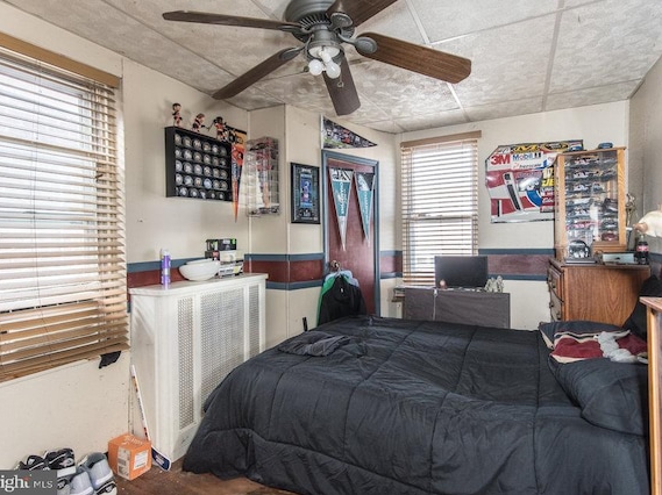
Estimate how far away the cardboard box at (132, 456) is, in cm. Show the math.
Endpoints: (129, 432), (129, 480)
True span: about 28.0 cm
Span in pixels = 480 - 432 = 48 px
Focal length: about 370 px
Depth = focal length * true span / span in pixels = 370 * 28.0 / 48 = 215.8 cm
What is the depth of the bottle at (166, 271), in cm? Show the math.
Endpoints: (166, 250), (166, 288)
True span: about 26.2 cm
Span in pixels = 288 - 250 = 38 px
Depth = focal length * true span / span in pixels = 370 * 26.2 / 38 = 255.1 cm
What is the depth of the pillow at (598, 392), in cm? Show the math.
Endpoints: (549, 367), (647, 367)
True span: about 35.7 cm
Span in pixels = 647 - 549 = 98 px
Depth = focal length * true span / span in pixels = 370 * 35.7 / 98 = 134.8 cm
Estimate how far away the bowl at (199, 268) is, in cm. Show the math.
Endpoints: (179, 271), (219, 267)
True span: about 29.6 cm
Span in pixels = sqrt((219 - 179)^2 + (271 - 267)^2) = 40 px
Depth = focal length * true span / span in pixels = 370 * 29.6 / 40 = 273.8 cm
